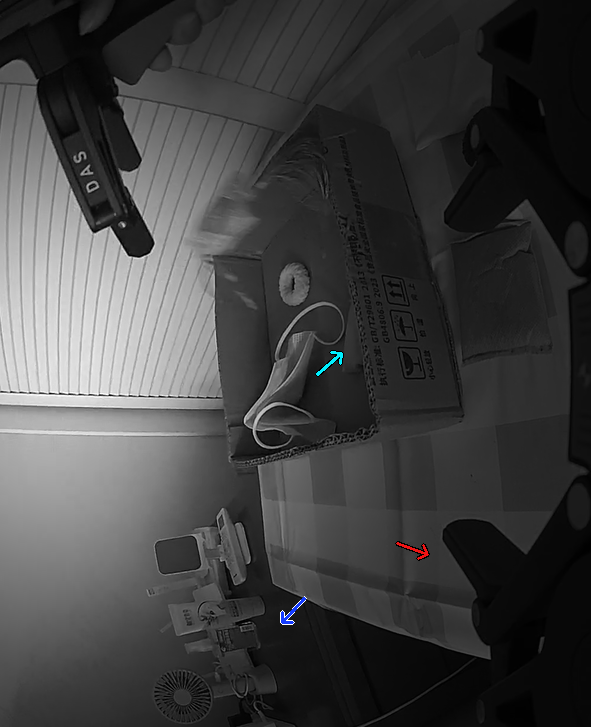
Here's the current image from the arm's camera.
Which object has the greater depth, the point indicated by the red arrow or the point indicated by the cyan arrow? point indicated by the cyan arrow
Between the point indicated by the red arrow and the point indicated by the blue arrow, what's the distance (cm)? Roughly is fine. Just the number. 42
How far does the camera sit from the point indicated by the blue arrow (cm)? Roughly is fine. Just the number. 60
